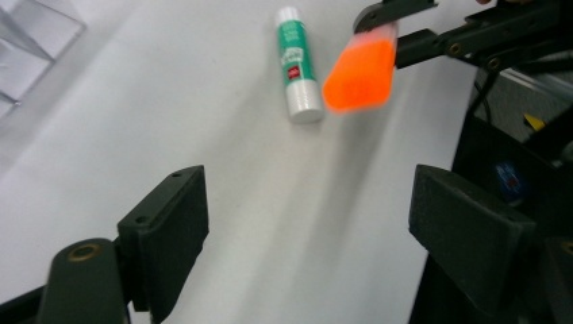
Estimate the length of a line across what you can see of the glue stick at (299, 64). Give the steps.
True span ≈ 2.1 cm
Endpoints: (283, 68), (309, 62)
Apparent span = √((309 - 283)² + (68 - 62)²) = 27 px
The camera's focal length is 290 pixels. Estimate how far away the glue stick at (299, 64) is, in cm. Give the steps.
Distance from the camera = focal length × true span / apparent span = 290 × 2.1 / 27 = 22.6 cm
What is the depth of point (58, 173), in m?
0.206
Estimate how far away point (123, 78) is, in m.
0.234
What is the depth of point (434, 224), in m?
0.087
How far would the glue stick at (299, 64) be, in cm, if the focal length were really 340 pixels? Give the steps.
Distance from the camera = focal length × true span / apparent span = 340 × 2.1 / 27 = 26.4 cm
